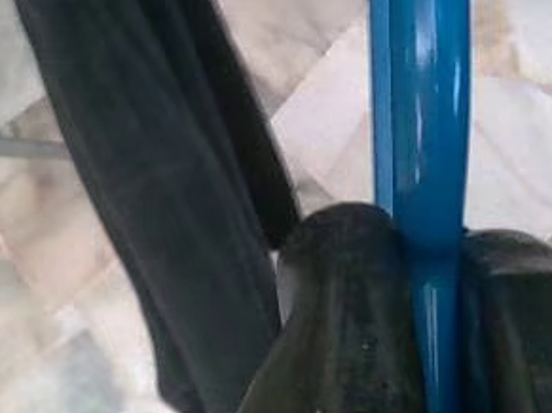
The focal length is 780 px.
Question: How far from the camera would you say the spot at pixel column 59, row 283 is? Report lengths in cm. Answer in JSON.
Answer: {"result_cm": 95.8}

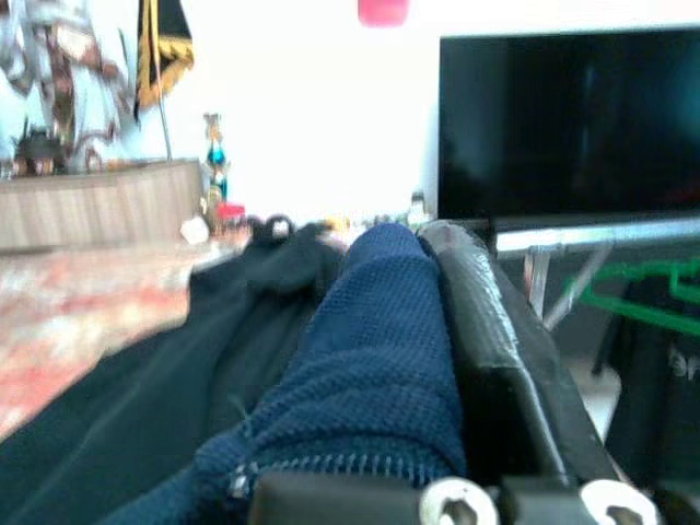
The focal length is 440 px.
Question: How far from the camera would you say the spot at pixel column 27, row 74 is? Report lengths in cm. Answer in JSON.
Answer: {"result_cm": 121.9}

